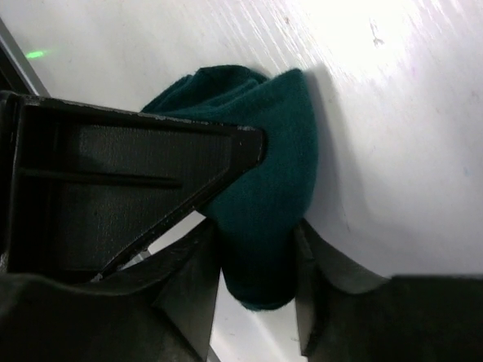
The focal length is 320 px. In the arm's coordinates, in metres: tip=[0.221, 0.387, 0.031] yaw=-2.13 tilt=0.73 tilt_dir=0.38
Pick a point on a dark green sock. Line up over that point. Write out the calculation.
Dark green sock: at (256, 212)
Where the gripper would land: (276, 202)
Error right in the image ≈ 0.013 m (as if seen from straight overhead; perspective puts the point's pixel left of the landing spot)
Error up in the image ≈ 0.017 m (as if seen from straight overhead; perspective puts the point's pixel below the landing spot)
Image right, in the arm's axes = (cos(yaw), sin(yaw)) = (cos(-2.13), sin(-2.13)) = (-0.531, -0.848)
Image up, in the arm's axes = (-sin(yaw), cos(yaw)) = (0.848, -0.531)
Move = error right × image right + error up × image up = 0.013 × (-0.531, -0.848) + 0.017 × (0.848, -0.531) = (0.008, -0.020) m
Goal = tip + move = (0.221, 0.387) + (0.008, -0.020) = (0.229, 0.367) m
Length of the move = √(0.008² + (-0.020)²) = 0.022 m
Lined up before moving (within 0.02 m)? 0.022 ≥ 0.02, so no
